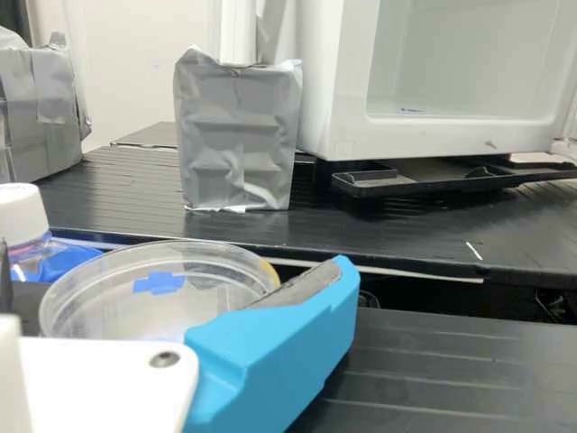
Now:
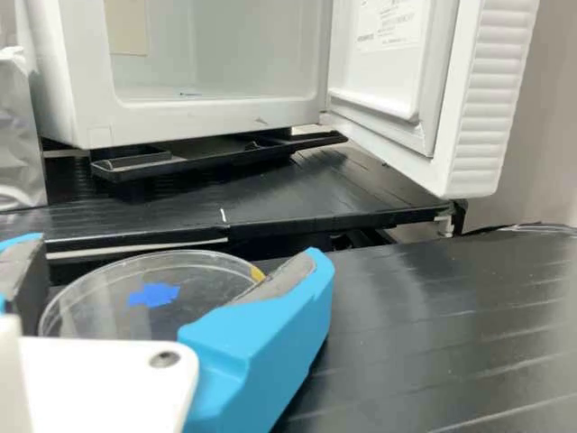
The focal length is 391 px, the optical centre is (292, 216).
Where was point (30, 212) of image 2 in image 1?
[272, 214]
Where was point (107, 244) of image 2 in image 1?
[356, 262]
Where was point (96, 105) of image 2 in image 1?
[348, 118]
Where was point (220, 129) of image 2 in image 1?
[447, 150]
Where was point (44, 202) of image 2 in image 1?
[286, 206]
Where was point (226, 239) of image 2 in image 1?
[482, 281]
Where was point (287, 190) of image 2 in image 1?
[534, 231]
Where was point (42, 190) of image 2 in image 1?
[287, 195]
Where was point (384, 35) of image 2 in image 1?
out of view
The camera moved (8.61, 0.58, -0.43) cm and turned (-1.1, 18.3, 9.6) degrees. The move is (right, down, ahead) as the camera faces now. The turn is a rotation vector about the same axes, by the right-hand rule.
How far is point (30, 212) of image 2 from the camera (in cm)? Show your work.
Same point in image 1: (272, 214)
Lens distortion: small
Without the rotation = (272, 214) rotated by (1.1, -18.3, -9.6) degrees = (140, 221)
Shift in x = 140 - 30 = 110 px
Pixels from centre = 140 - 292 = -152 px
Depth = (focal length · move right - pixels from centre · move ahead) / shift = (391 · 8.61 - (-152) · (-0.43)) / 110 = (3366.51 - 65.36) / 110 = 3301.15 / 110 = 30.0 cm
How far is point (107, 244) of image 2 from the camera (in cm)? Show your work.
Same point in image 1: (356, 262)
Lens distortion: small
Without the rotation = (356, 262) rotated by (1.1, -18.3, -9.6) degrees = (237, 253)
Shift in x = 237 - 107 = 130 px
Pixels from centre = 237 - 292 = -55 px
Depth = (focal length · move right - pixels from centre · move ahead) / shift = (391 · 8.61 - (-55) · (-0.43)) / 130 = (3366.51 - 23.65) / 130 = 3342.86 / 130 = 25.7 cm
